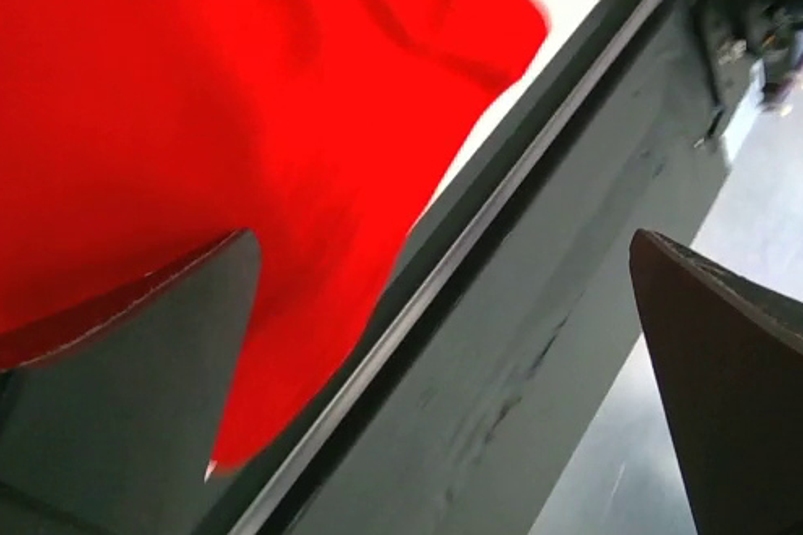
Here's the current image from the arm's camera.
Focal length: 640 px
the dark rail at 542,307 offset left or right	Right 5.0 centimeters
